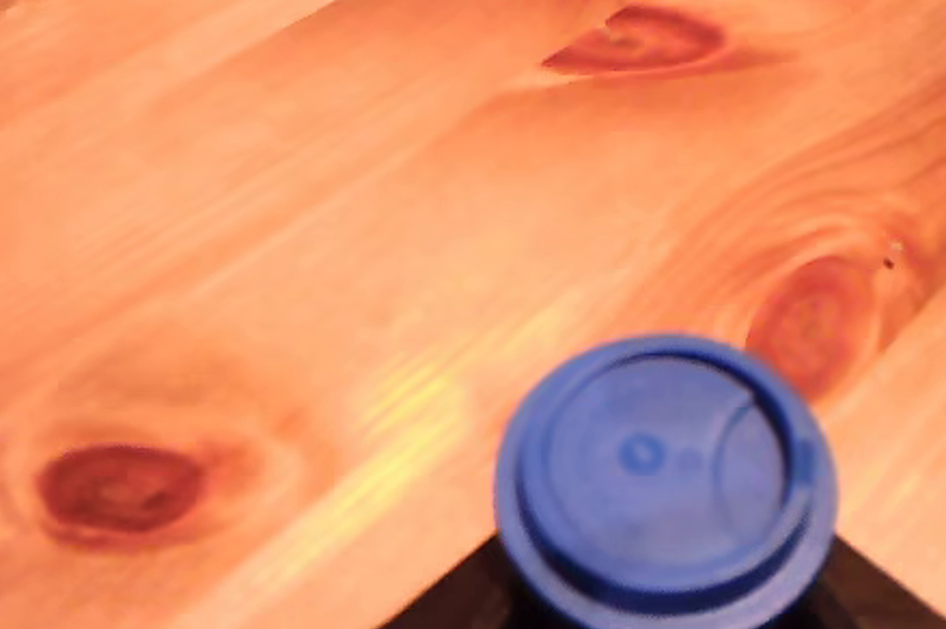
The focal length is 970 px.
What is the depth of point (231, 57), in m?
0.198
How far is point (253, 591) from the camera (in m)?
0.131
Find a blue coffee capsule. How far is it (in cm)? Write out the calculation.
Location: (669, 492)
Endpoints: (547, 376), (782, 611)
Apparent size = sqrt((782 - 547)^2 + (611 - 376)^2) = 332 px
True size: about 3.3 cm
Depth = focal length * true size / apparent size = 970 * 3.3 / 332 = 9.6 cm
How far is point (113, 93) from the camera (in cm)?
19.0
